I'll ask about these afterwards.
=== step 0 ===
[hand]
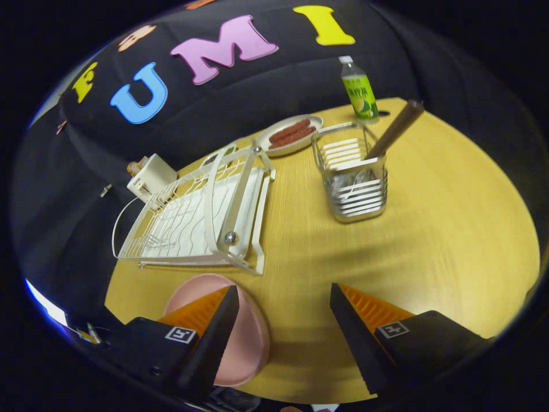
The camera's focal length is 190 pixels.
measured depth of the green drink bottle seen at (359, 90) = 305 millimeters
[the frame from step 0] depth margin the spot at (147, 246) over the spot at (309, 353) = 336 millimeters
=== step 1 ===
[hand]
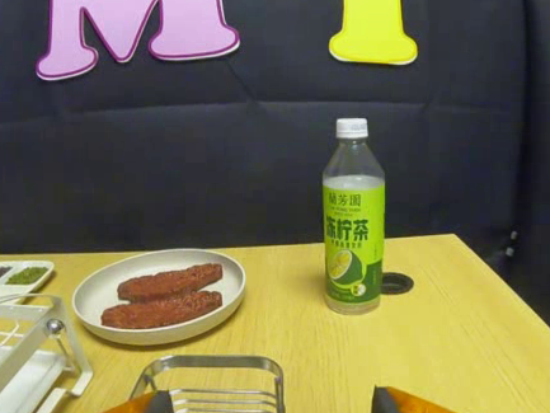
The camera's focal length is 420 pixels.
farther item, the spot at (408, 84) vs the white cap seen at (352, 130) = The spot at (408, 84)
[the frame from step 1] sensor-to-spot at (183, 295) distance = 465 millimeters
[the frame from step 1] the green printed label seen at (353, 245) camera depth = 385 millimeters
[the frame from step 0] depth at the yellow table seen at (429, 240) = 163 millimeters
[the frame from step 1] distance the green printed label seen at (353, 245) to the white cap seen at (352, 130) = 124 millimeters
